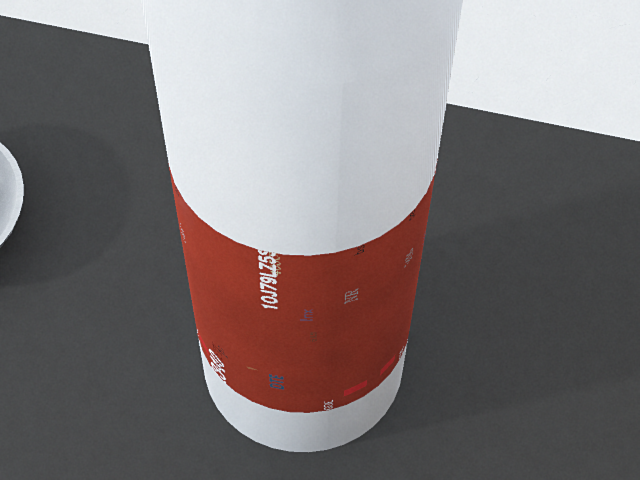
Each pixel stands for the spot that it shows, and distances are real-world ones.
Question: Now find how far the spot at [220, 386] is from the spot at [511, 79]. Tell me briefly.
Answer: I'd say 1.235 m.

Question: What is the depth value of the spot at [220, 386]? Tell me briefly.
Answer: It's 0.452 m away.

Question: Is the spot at [369, 385] nearer than 0.2 m to the camera or not? (Y/N)
Answer: N

Question: how far away is the spot at [383, 391] from the camera in this shot
Tell me briefly.
Answer: 0.454 m from the camera.

Question: How far is the spot at [369, 385] located from the spot at [322, 86]? Tell me briefly.
Answer: Somewhere around 0.187 m.

Question: Is the spot at [203, 308] in front of the spot at [322, 86], as seen from the camera? (Y/N)
Answer: N

Question: I'd like to know the distance between the spot at [383, 391] and the spot at [203, 308]. Tell me briefly.
Answer: Just about 0.092 m.

